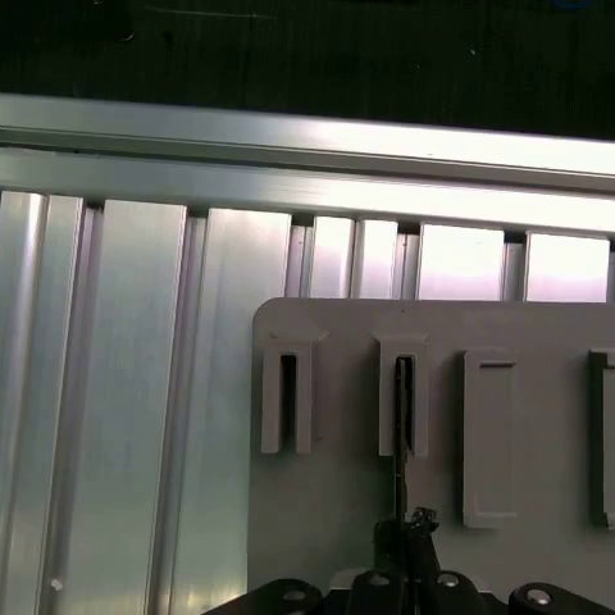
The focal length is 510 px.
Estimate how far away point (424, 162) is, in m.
0.188
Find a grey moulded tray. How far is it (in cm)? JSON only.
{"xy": [588, 460], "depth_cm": 18.0}
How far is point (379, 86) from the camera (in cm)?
99.7
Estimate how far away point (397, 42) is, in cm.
100.4
